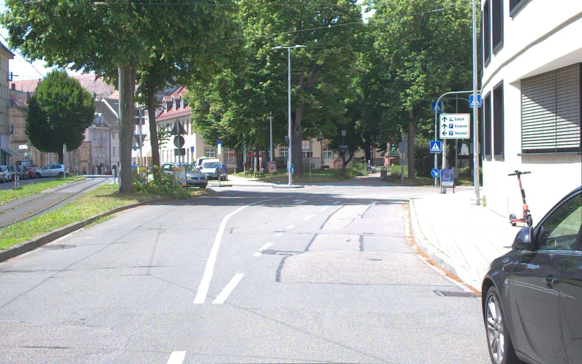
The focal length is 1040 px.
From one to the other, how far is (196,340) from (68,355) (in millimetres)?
1159

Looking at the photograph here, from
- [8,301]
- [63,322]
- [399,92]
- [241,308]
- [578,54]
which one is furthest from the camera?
[399,92]

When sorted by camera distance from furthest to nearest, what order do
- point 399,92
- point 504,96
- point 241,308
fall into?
point 399,92, point 504,96, point 241,308

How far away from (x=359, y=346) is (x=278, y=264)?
7.39 meters

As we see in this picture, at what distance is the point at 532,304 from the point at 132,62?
34.4m

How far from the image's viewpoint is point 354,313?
10899 mm

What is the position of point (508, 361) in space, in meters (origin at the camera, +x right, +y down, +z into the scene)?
(1.59, 1.31, 7.51)

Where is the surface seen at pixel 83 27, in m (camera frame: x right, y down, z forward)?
(-7.89, -5.76, 39.92)

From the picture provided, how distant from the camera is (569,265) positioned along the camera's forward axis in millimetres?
6207

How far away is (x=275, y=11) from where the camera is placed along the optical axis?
7442cm

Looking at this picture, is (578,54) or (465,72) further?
(465,72)

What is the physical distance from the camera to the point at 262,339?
30.0 feet

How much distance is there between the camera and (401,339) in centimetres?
922

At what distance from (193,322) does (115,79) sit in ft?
122

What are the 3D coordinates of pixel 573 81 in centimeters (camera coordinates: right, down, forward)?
(596, -202, 2179)

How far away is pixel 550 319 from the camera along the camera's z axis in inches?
254

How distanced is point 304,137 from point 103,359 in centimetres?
6728

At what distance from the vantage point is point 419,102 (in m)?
73.4

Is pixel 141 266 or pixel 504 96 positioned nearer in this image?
pixel 141 266

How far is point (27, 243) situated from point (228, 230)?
6219 mm

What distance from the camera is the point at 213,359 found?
822 centimetres

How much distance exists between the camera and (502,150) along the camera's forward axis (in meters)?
31.5

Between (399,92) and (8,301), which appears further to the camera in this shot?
(399,92)
